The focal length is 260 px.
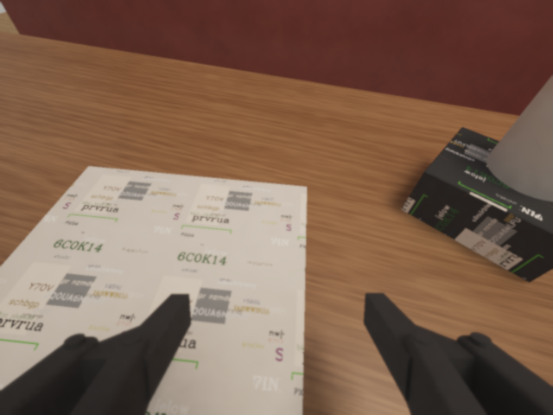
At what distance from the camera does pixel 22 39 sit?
0.406 m

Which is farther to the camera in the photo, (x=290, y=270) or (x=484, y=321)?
(x=484, y=321)

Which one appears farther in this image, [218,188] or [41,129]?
[41,129]

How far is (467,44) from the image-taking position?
0.403 meters

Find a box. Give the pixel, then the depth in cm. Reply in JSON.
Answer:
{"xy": [484, 208], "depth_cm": 16.1}

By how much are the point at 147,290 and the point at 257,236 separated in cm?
5.7

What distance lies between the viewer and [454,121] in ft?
0.977

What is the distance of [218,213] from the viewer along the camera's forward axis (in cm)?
15.0

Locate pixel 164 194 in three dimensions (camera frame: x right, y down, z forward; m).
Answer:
(-0.067, -0.008, 0.158)

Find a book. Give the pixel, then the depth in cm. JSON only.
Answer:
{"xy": [155, 255], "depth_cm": 13.0}

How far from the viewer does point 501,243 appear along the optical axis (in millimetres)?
165

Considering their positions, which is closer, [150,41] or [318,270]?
[318,270]

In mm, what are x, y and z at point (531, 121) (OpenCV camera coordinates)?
(145, -49, 150)

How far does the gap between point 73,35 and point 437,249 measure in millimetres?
784

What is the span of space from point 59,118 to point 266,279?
0.286m

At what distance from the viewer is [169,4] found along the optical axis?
1.560 feet

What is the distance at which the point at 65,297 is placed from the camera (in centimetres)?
11.4

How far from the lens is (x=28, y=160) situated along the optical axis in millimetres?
223

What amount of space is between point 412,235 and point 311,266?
80mm
